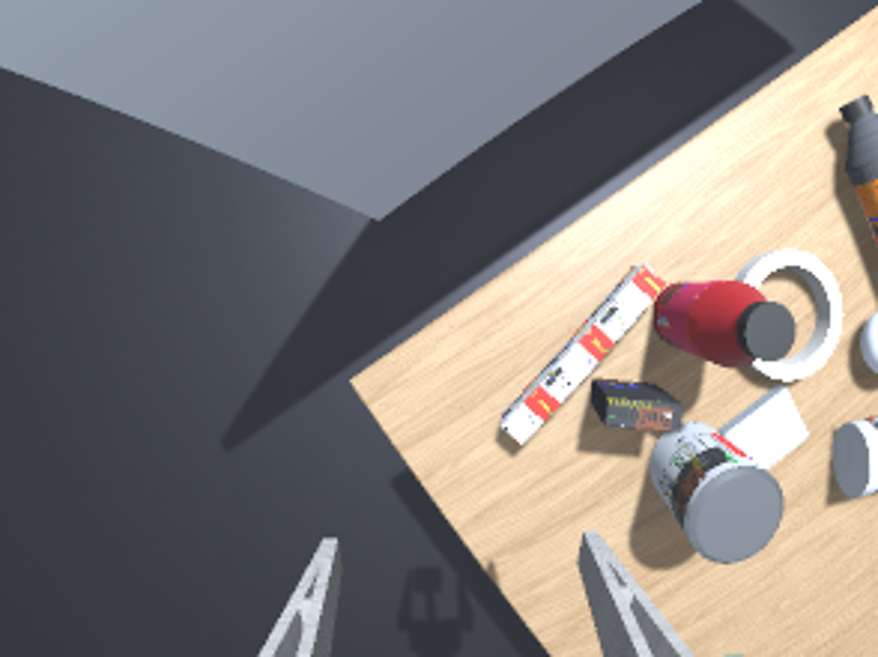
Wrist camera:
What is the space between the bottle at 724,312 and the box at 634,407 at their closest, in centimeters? About 3 centimeters.
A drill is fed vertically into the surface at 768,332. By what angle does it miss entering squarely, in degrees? About 0 degrees.
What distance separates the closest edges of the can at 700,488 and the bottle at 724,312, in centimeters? About 6 centimeters.
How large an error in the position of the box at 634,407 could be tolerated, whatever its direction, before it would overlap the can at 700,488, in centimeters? About 2 centimeters.
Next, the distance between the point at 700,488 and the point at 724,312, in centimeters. About 11 centimeters.
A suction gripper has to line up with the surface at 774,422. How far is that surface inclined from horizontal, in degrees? About 1 degree.
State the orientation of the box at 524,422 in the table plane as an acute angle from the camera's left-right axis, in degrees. About 49 degrees.
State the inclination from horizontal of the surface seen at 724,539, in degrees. About 0 degrees.
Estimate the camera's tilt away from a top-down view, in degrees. About 9 degrees.
